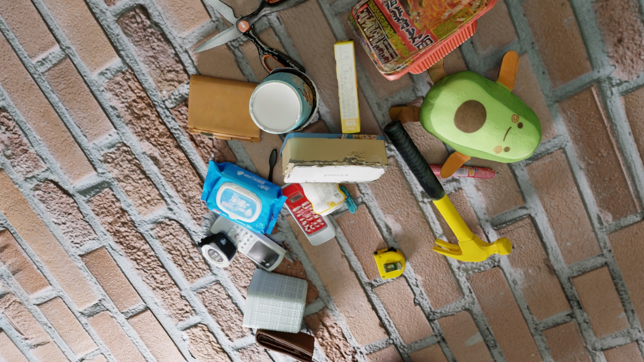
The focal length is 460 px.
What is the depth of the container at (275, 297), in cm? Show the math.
Edge pixels: (280, 274), (269, 330)
Physical size ≈ 11.3 cm
Apparent size = √((280 - 269)² + (330 - 274)²) = 57 px
Distance = focal length × physical size / apparent size = 460 × 11.3 / 57 = 91.2 cm
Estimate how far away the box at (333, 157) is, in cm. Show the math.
Edge pixels: (281, 157), (387, 158)
Physical size ≈ 17.5 cm
Apparent size = √((387 - 281)² + (158 - 157)²) = 106 px
Distance = focal length × physical size / apparent size = 460 × 17.5 / 106 = 75.9 cm
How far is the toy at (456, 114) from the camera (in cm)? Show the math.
Edge pixels: (389, 112), (514, 84)
Physical size ≈ 20.7 cm
Apparent size = √((514 - 389)² + (112 - 84)²) = 128 px
Distance = focal length × physical size / apparent size = 460 × 20.7 / 128 = 74.4 cm
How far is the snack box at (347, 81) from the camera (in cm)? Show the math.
Edge pixels: (343, 41), (352, 133)
Physical size ≈ 15.0 cm
Apparent size = √((352 - 343)² + (133 - 41)²) = 92 px
Distance = focal length × physical size / apparent size = 460 × 15.0 / 92 = 75.0 cm
